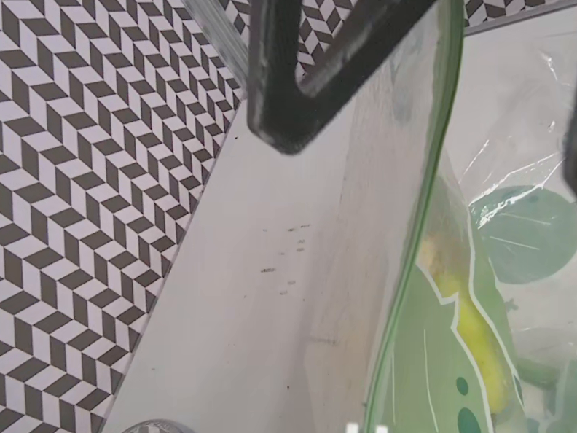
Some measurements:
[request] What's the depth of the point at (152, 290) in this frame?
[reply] 65.4 centimeters
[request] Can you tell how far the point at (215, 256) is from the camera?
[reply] 58.4 centimeters
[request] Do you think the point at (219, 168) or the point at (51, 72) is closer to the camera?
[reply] the point at (51, 72)
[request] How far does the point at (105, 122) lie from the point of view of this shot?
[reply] 61.7 centimeters
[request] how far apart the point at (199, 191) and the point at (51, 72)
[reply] 24.2 centimeters
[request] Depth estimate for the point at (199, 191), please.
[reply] 73.4 centimeters
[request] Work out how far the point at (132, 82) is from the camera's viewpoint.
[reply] 65.5 centimeters
